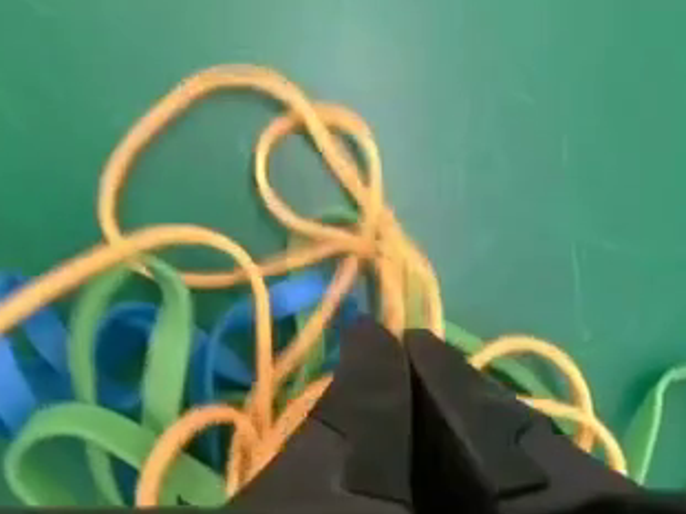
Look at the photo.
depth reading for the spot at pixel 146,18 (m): 0.139
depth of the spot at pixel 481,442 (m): 0.071
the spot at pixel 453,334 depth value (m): 0.146
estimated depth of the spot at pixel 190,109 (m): 0.140
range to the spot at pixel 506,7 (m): 0.153
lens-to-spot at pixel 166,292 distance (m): 0.129
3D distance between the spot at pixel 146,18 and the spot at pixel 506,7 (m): 0.075
